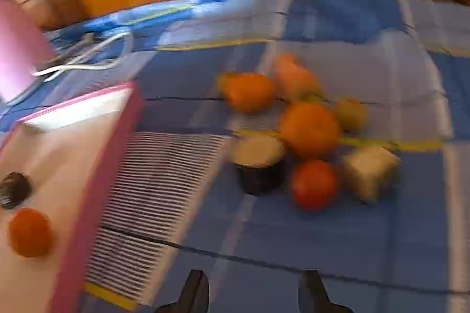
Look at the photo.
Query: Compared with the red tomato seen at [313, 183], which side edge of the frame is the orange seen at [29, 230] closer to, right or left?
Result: left
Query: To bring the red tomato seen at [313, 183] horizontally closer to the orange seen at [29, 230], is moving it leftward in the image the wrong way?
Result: no
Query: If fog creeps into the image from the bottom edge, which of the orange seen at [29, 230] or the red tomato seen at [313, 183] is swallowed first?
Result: the orange
